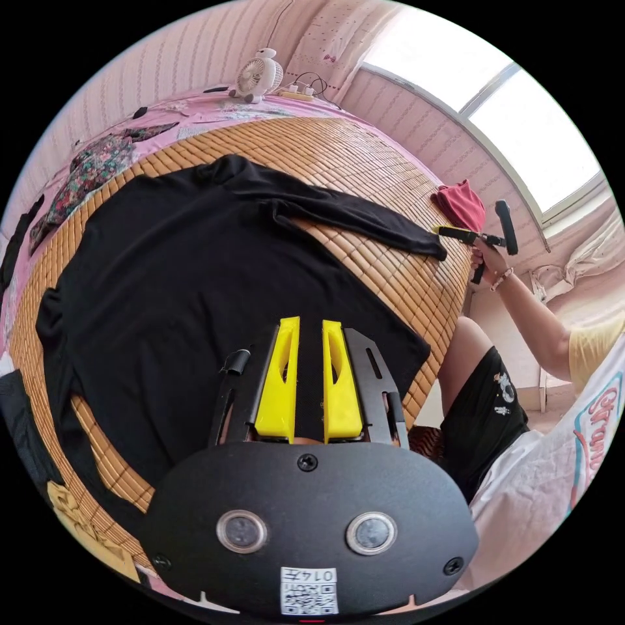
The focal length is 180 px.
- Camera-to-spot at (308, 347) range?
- I'd estimate 22.9 cm.
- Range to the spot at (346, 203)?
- Around 32.6 cm.
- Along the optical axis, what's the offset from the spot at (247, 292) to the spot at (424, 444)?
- Approximately 13.5 cm.
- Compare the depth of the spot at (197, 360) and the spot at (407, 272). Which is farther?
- It would be the spot at (407, 272).
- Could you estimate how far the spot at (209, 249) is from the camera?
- It's roughly 22.1 cm from the lens.
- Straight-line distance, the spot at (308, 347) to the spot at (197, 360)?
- Straight line: 13.6 cm.
